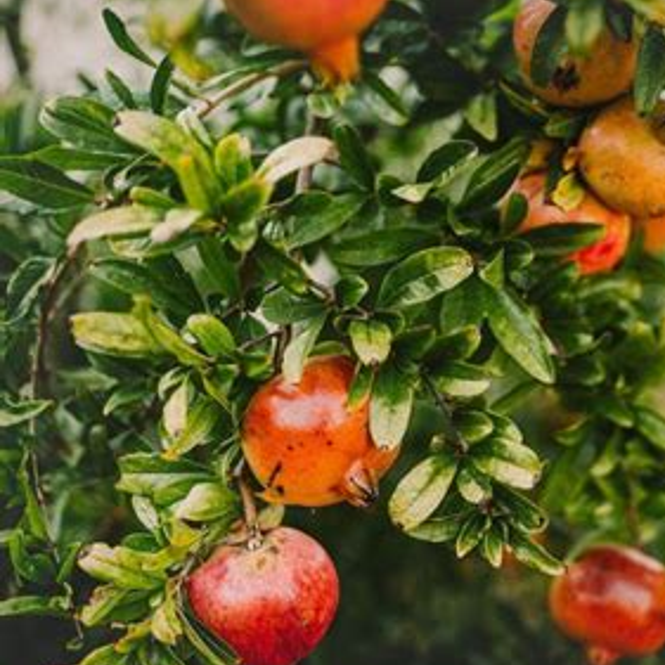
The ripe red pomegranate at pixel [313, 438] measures 2.8 inches across.
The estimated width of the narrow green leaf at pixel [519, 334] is 0.8 inches.
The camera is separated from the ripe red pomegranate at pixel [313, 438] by 33.6 inches.
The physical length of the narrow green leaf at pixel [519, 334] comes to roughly 2.3 inches.
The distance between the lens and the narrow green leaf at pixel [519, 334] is 35.5 inches.
